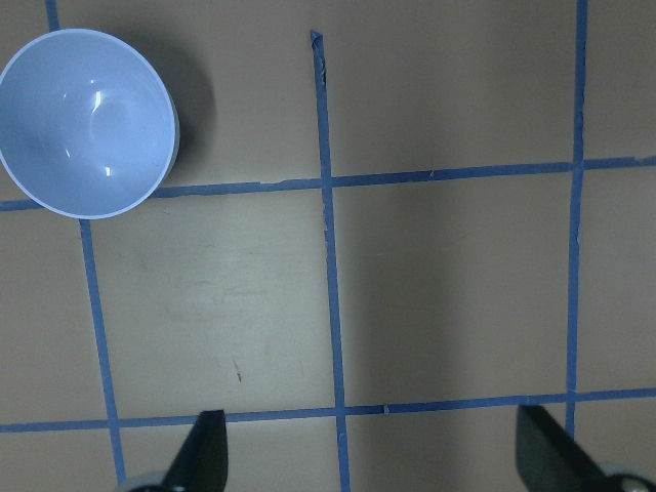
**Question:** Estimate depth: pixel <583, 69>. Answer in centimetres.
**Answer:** 44.0 cm.

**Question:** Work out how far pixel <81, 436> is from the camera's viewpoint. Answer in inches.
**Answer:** The depth is 20.0 in.

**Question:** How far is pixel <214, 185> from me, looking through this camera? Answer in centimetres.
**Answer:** 46.1 cm.

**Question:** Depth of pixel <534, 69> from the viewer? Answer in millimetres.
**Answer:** Looks like 440 mm.

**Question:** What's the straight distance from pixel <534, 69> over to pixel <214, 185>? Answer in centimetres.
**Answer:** 32.0 cm or so.

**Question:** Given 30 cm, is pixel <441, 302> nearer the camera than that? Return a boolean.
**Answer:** false

